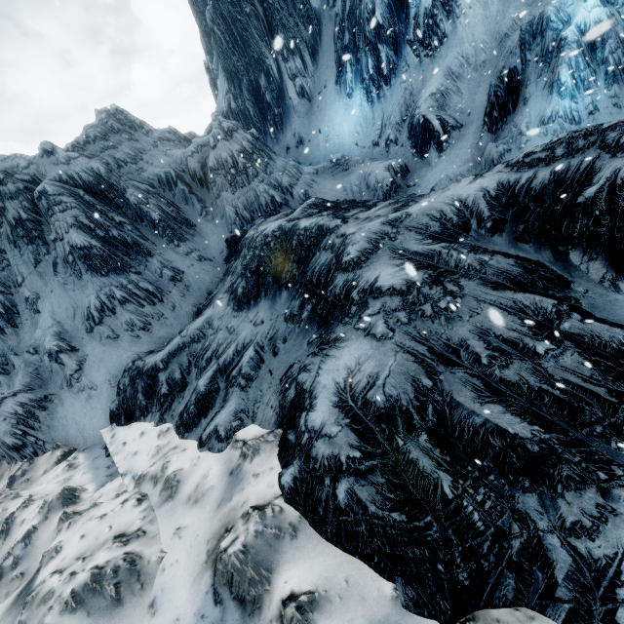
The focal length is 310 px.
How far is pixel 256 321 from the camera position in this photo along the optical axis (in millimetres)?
9672

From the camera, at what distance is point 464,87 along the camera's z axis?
50.6ft

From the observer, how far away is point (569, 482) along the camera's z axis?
3.65 meters

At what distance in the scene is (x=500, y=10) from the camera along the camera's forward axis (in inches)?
597

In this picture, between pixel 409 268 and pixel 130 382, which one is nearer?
pixel 409 268

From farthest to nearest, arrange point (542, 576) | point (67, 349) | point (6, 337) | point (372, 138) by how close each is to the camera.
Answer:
1. point (372, 138)
2. point (6, 337)
3. point (67, 349)
4. point (542, 576)

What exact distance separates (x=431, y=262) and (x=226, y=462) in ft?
20.2

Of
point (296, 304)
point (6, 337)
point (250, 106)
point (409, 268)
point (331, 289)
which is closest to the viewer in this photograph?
point (409, 268)

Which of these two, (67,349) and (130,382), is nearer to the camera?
(130,382)

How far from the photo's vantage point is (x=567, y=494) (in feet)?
11.9

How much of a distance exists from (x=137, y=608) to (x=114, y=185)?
16571mm

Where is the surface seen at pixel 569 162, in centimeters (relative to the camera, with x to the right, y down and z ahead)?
(498, -289, 602)

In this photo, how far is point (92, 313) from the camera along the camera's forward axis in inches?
532

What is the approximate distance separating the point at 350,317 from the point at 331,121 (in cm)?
2137

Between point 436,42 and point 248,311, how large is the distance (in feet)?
59.1

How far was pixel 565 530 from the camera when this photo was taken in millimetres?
3475

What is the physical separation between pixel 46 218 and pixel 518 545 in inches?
777

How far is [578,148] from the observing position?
237 inches

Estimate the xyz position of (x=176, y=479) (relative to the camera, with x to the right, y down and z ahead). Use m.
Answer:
(-3.10, 3.84, 7.17)

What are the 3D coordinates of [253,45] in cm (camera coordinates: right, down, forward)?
(-477, -2193, 2566)

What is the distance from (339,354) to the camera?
20.0 feet

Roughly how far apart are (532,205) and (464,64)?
14412 mm
